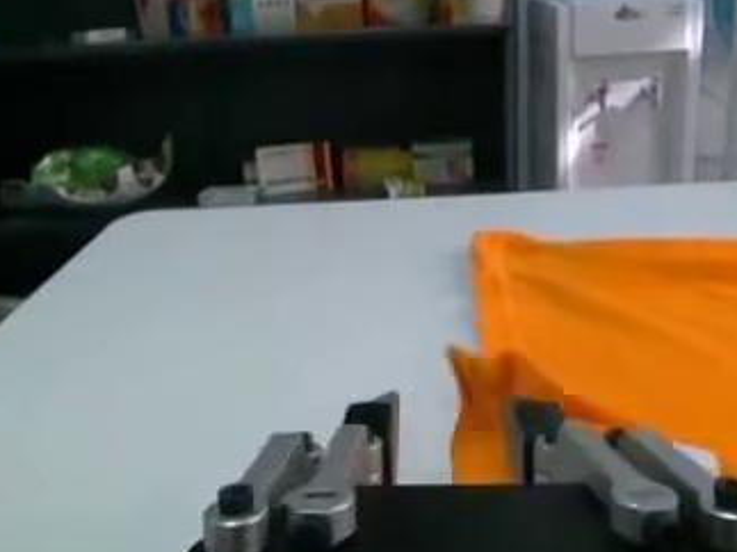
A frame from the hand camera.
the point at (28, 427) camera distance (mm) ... 359
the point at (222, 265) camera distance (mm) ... 523
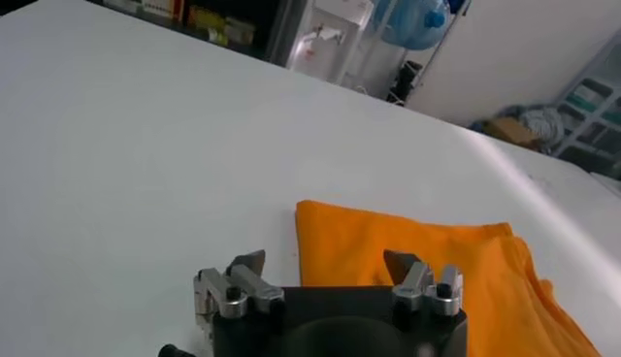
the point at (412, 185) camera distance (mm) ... 424
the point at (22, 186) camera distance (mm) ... 215
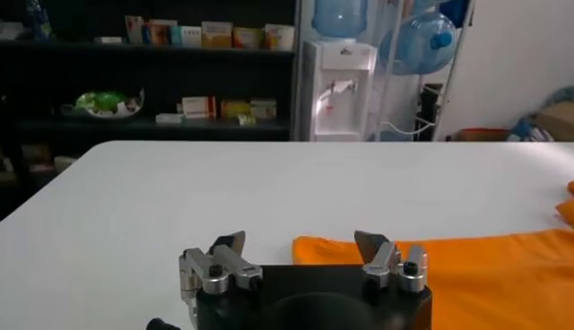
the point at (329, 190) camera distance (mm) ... 385
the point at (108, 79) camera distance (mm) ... 1596
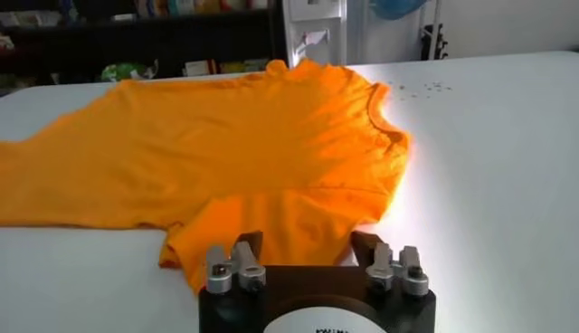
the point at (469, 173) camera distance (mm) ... 282
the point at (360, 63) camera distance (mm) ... 1786
